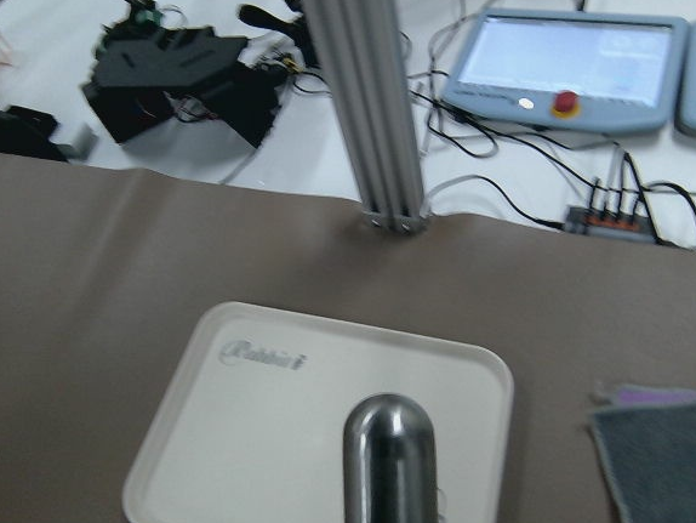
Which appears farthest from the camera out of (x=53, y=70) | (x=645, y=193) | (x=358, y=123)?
(x=53, y=70)

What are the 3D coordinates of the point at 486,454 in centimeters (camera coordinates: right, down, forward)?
(11.2, 15.5, 45.1)

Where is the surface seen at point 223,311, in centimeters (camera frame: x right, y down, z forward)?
(-12.8, 5.1, 57.7)

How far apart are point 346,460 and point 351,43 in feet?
1.159

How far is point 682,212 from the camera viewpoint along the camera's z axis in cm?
63.9

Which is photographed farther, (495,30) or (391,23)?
(495,30)

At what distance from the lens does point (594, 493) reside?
16.58 inches

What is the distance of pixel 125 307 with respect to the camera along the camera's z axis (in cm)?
61.6

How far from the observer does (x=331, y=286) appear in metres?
0.574

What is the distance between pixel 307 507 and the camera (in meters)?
0.457

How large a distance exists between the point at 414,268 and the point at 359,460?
1.445ft

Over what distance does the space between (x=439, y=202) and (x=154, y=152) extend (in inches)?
19.25

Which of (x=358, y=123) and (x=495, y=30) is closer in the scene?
(x=358, y=123)

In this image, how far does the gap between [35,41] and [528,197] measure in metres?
1.117

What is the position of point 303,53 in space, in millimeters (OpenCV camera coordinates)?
(-74, -345, 932)

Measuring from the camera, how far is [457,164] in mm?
769

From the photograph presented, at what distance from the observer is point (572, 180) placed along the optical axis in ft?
2.340

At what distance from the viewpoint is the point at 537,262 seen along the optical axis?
539 mm

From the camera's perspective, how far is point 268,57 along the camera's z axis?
96.7cm

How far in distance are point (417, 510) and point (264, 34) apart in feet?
3.345

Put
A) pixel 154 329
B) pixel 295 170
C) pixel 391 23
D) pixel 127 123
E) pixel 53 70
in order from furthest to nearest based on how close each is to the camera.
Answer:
pixel 53 70 > pixel 127 123 > pixel 295 170 > pixel 154 329 > pixel 391 23

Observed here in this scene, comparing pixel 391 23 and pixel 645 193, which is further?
pixel 645 193

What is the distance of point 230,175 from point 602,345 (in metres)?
0.581
